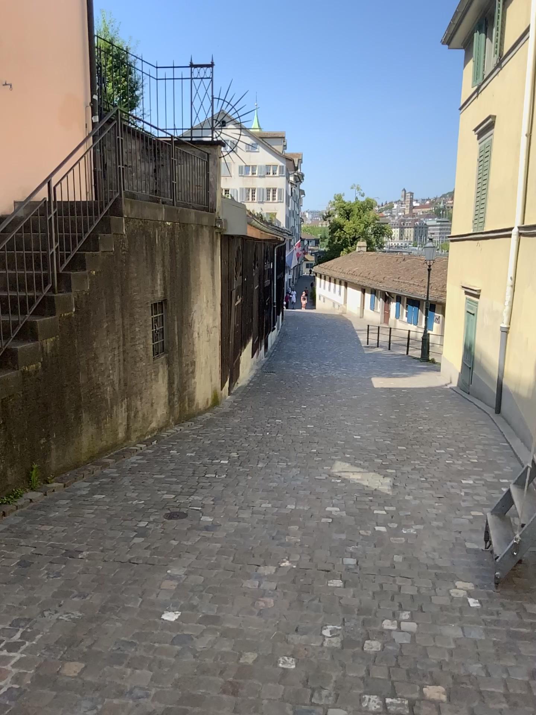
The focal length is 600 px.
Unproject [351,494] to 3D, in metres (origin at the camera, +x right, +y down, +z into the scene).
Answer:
(0.67, 1.13, 4.85)

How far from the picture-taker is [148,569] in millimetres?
3408

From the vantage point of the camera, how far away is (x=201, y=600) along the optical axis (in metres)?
3.05

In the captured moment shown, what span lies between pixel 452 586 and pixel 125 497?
2.62 m

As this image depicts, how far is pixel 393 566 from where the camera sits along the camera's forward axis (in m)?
3.49

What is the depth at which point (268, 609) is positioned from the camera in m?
2.97

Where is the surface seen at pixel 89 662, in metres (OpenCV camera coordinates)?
(-0.76, 1.29, 2.50)

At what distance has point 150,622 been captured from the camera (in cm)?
282

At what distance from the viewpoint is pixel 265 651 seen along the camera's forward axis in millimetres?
2600

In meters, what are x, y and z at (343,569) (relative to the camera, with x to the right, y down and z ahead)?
(0.43, 1.24, 3.44)

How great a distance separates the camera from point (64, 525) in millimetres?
4102

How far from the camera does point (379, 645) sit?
266 centimetres

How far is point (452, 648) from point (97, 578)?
73.7 inches

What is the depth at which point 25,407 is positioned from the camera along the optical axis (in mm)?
4754

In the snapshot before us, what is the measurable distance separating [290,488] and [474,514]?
146 cm
